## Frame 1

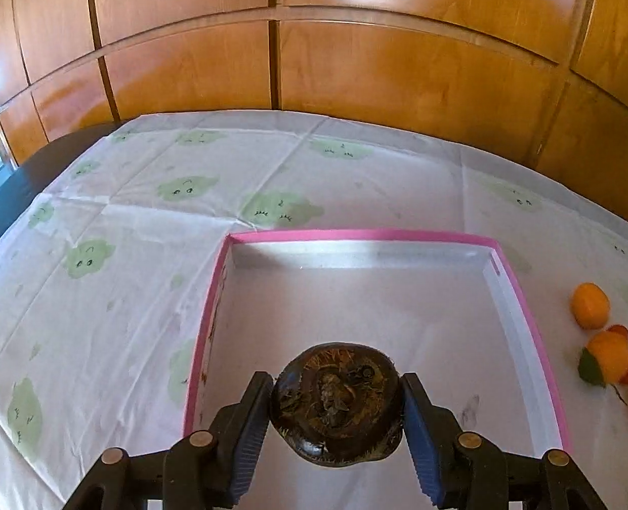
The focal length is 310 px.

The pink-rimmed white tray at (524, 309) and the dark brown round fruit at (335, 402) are fourteen centimetres apart.
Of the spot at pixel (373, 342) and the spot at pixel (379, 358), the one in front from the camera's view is the spot at pixel (379, 358).
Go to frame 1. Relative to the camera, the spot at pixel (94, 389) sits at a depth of fifteen centimetres.
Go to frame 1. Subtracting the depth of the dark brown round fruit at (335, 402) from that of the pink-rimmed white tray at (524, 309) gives seven centimetres.
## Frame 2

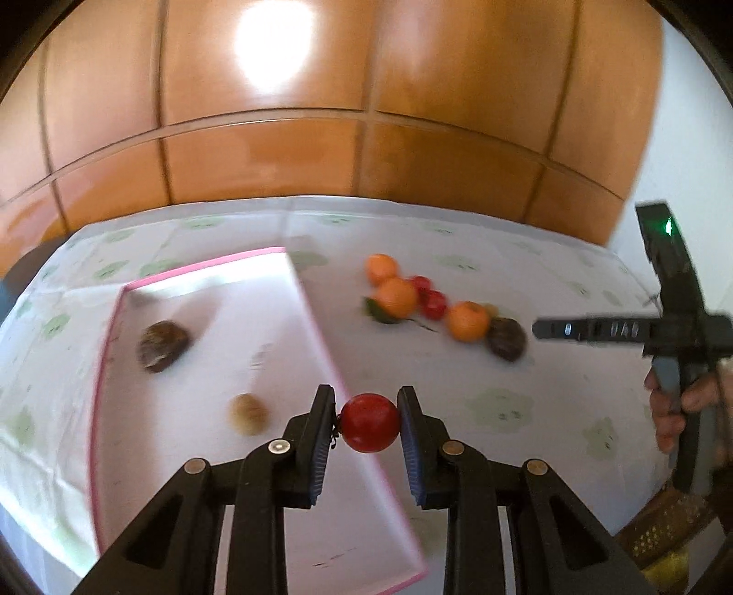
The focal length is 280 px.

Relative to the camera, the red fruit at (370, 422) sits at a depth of ten centimetres.
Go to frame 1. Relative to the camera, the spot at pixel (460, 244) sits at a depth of twenty centimetres.
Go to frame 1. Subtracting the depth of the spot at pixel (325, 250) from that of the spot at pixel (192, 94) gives twenty-five centimetres.
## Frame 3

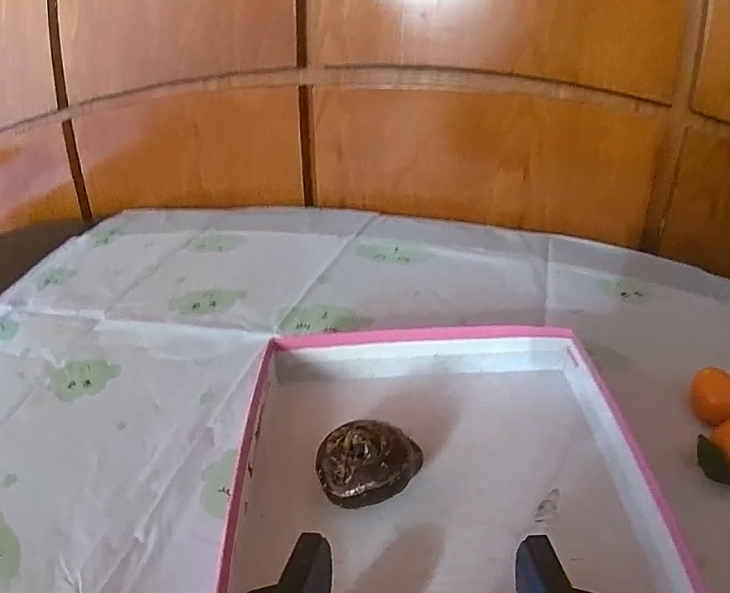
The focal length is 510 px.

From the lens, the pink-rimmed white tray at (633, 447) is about twenty-two centimetres away.
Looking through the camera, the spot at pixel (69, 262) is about fifty-three centimetres away.
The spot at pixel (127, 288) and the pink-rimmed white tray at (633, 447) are forty-four centimetres apart.
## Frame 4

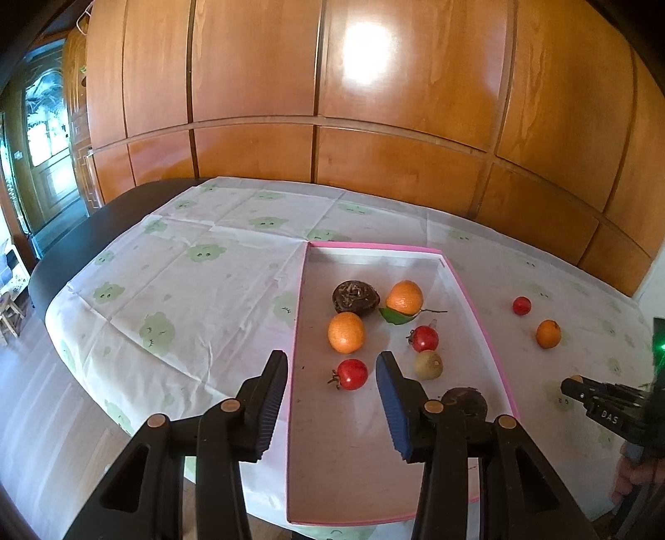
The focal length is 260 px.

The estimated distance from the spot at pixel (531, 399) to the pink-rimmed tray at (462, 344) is eleven centimetres.
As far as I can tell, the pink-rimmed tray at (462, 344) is twenty-five centimetres from the camera.
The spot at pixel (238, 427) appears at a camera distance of seven centimetres.
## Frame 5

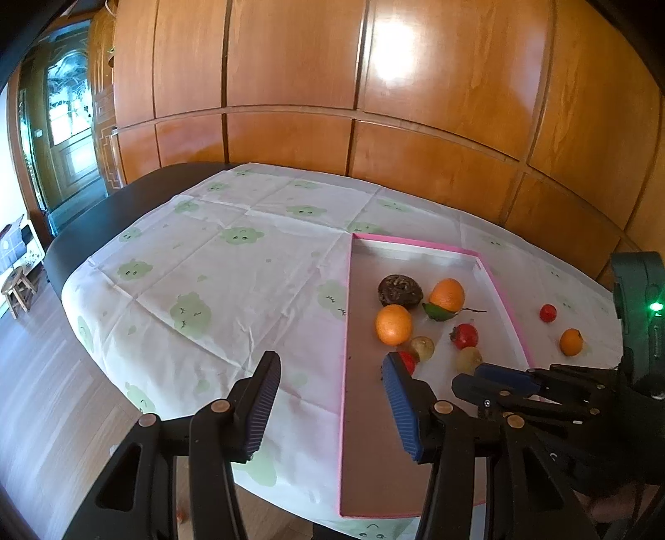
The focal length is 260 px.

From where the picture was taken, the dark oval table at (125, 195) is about forty-eight centimetres away.
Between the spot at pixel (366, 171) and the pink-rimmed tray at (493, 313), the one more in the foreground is the pink-rimmed tray at (493, 313).
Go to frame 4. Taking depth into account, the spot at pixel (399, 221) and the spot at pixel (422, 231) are five centimetres apart.
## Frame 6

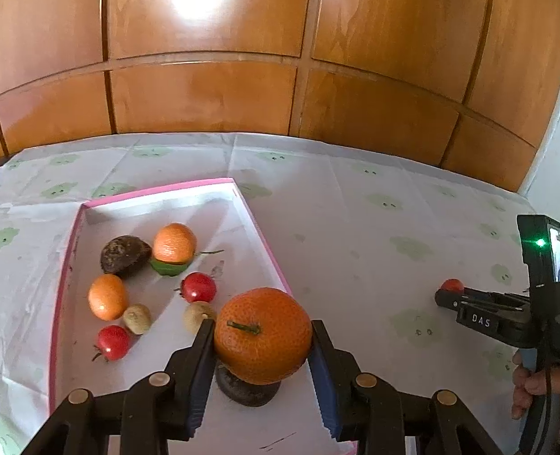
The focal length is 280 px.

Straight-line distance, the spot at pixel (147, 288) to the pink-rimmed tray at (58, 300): eight centimetres.
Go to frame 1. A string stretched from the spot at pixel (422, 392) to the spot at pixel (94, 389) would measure twenty centimetres.
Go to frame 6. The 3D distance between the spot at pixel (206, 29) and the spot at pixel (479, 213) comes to sixty-three centimetres.
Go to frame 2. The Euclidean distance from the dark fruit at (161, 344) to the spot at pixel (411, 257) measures thirty centimetres.
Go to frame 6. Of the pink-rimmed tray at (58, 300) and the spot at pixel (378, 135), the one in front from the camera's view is the pink-rimmed tray at (58, 300).
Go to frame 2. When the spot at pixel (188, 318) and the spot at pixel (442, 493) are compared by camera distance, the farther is the spot at pixel (188, 318).
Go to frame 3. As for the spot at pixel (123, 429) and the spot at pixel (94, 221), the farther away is the spot at pixel (94, 221).
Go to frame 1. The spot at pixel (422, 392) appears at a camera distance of nine centimetres.
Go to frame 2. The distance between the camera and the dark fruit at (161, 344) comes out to eighteen centimetres.
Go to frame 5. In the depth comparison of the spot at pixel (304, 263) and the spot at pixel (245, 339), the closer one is the spot at pixel (245, 339).
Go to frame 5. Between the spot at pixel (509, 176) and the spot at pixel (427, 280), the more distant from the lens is the spot at pixel (509, 176).
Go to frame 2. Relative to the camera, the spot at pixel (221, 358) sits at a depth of twenty-one centimetres.
